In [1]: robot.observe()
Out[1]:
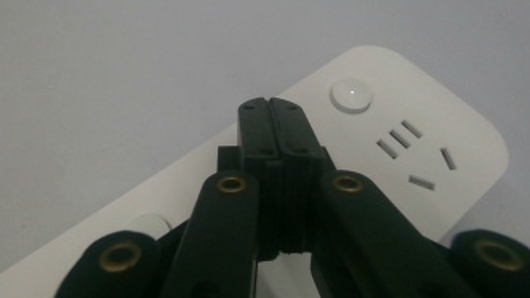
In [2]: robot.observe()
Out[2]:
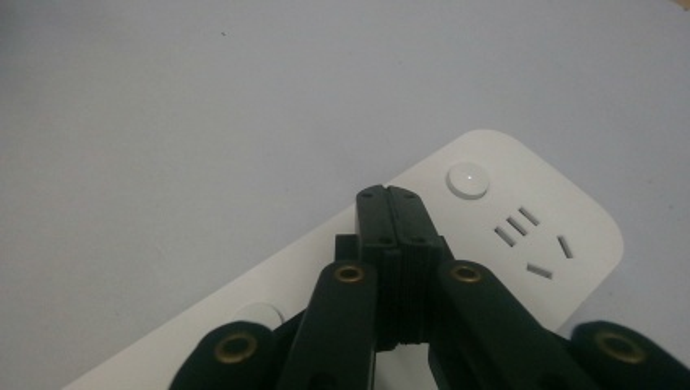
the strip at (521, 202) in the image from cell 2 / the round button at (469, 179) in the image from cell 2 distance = 0.02 meters.
